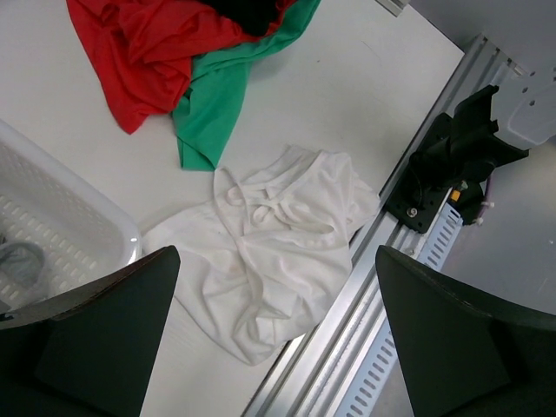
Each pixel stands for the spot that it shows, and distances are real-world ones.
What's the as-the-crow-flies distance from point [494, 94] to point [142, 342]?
Approximately 16.1 inches.
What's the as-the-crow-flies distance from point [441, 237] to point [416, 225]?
Approximately 2.0 inches.
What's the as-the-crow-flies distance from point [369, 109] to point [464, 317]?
Approximately 18.6 inches.
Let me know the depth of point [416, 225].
It's about 18.4 inches away.
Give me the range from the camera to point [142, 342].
About 4.4 inches.
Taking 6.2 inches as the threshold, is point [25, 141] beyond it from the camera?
Yep.
